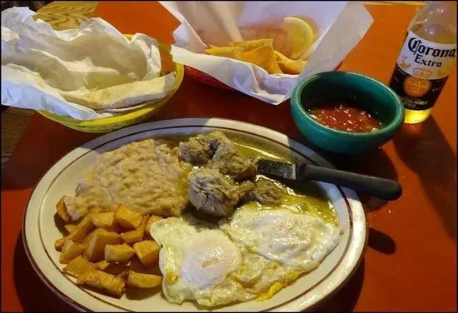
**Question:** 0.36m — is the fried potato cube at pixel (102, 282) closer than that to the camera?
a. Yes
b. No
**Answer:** b

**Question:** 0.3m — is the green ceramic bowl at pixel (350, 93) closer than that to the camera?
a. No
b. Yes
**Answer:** a

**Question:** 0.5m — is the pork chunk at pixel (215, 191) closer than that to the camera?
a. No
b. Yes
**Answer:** a

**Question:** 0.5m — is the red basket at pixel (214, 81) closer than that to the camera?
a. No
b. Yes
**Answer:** a

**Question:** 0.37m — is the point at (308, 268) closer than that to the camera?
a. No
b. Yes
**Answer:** a

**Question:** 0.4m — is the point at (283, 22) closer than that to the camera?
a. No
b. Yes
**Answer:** a

